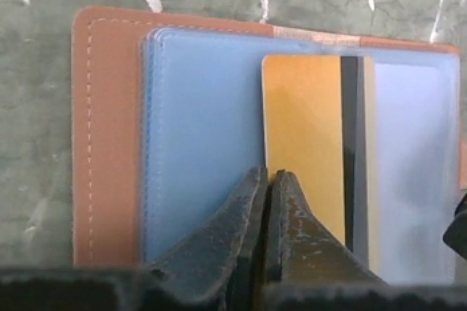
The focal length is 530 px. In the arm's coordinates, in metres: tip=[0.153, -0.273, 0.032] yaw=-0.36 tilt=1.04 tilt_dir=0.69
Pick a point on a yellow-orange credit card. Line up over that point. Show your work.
Yellow-orange credit card: pixel (303, 121)
Going straight down, the gripper lands at: (251, 180)
Error right in the picture ≈ 0.009 m
Error up in the picture ≈ 0.018 m
Picture right, in the arm's axes = (cos(yaw), sin(yaw)) = (cos(-0.36), sin(-0.36)) = (0.936, -0.352)
Picture up, in the arm's axes = (-sin(yaw), cos(yaw)) = (0.352, 0.936)
Move = error right × picture right + error up × picture up = 0.009 × (0.936, -0.352) + 0.018 × (0.352, 0.936) = (0.015, 0.014) m
Target = tip + move = (0.153, -0.273) + (0.015, 0.014) = (0.168, -0.259) m
Length of the move = √(0.015² + 0.014²) = 0.021 m
Lined up before moving (within 0.02 m)? 0.021 ≥ 0.02, so no
